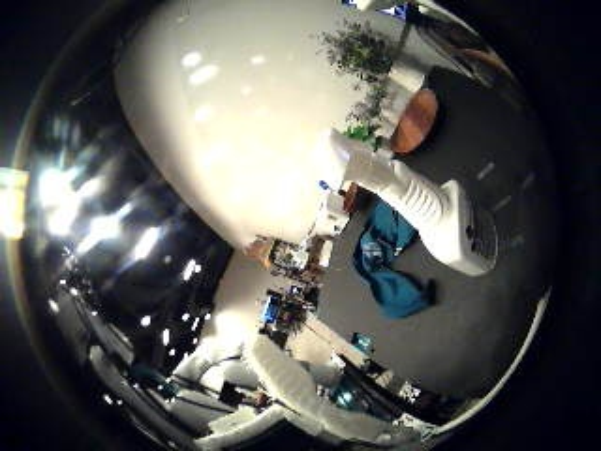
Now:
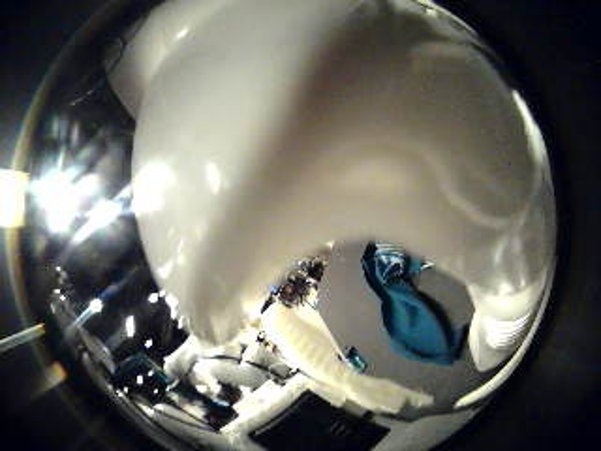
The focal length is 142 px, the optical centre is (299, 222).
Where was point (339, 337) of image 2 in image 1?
[340, 330]
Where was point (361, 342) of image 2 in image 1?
[361, 325]
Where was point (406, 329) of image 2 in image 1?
[391, 297]
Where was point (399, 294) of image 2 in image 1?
[381, 273]
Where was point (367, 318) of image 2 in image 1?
[362, 305]
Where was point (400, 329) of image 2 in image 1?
[388, 299]
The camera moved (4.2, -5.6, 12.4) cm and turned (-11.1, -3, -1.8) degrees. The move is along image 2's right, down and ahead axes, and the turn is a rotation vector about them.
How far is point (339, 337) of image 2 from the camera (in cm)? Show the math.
Match in image 1: (340, 330)
Lens distortion: too large to triangulate
Estimated depth ≈ 37.3 cm
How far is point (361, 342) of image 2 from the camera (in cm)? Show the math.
Match in image 1: (361, 325)
Lens distortion: too large to triangulate
Estimated depth ≈ 27.0 cm
